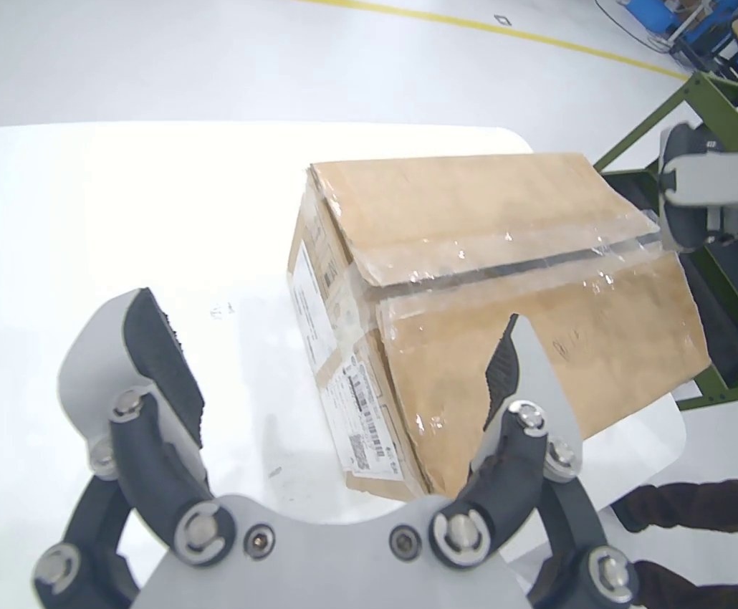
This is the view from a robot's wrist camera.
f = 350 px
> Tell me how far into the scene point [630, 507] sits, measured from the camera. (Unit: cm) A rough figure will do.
106 cm
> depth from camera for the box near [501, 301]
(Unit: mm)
246 mm
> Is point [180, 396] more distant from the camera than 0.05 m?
yes
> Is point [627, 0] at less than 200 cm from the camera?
no
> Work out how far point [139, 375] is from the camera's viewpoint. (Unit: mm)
82 mm
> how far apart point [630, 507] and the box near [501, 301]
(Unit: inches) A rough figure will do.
49 in
